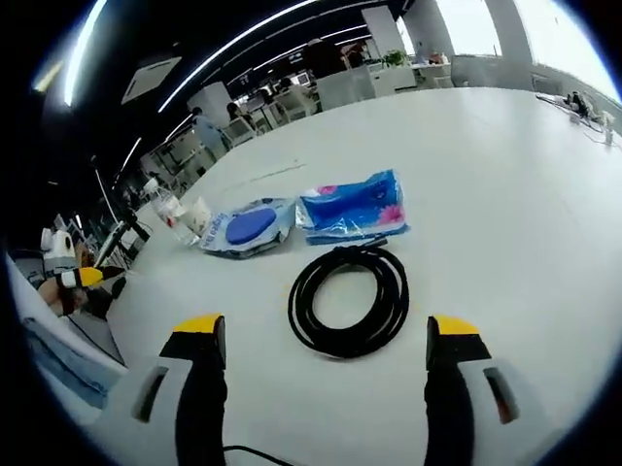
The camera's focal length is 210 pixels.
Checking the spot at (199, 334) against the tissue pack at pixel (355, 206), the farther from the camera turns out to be the tissue pack at pixel (355, 206).
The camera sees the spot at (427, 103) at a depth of fifty-three centimetres.
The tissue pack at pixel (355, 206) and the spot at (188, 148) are five hundred seventy-seven centimetres apart.
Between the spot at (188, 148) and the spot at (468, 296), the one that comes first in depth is the spot at (468, 296).
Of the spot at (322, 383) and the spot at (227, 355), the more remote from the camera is the spot at (227, 355).
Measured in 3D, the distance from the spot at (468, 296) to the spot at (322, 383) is fourteen centimetres.
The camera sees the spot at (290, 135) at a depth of seventy-five centimetres.
